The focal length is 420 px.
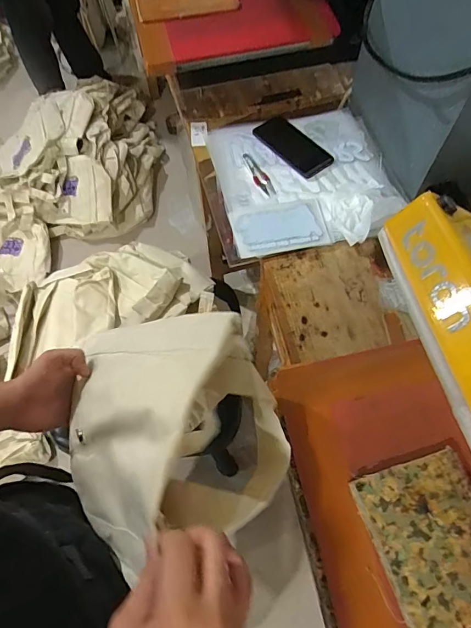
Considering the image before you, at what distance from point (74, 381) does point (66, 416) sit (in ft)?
0.129

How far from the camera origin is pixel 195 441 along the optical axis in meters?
0.649

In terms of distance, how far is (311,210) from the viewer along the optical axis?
29.33 inches

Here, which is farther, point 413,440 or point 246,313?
point 246,313

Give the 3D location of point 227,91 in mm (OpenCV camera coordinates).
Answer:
(-17, -472, 894)

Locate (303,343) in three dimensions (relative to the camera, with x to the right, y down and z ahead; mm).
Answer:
(104, 45, 648)

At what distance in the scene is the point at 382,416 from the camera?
0.459 m

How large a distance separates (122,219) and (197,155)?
37.28 inches

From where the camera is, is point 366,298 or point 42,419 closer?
point 42,419

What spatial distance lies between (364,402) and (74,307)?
25.16 inches

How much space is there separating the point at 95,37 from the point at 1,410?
2.272 metres

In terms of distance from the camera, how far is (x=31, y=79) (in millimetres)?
2092

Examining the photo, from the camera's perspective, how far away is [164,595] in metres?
0.250

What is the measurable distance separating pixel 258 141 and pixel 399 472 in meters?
0.648

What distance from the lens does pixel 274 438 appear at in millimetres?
403

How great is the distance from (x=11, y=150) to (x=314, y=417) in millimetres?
1808

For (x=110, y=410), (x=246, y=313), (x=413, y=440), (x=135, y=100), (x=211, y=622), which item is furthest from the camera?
(x=135, y=100)

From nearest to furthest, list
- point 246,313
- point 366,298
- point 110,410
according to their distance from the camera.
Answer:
point 110,410, point 366,298, point 246,313

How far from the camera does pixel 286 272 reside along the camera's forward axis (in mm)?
704

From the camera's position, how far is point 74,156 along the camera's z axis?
1.585 metres

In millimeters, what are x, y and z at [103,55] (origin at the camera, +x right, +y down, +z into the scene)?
(-665, -1302, 2128)

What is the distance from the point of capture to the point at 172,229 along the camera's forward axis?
1.707 m

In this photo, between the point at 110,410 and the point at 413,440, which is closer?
the point at 110,410
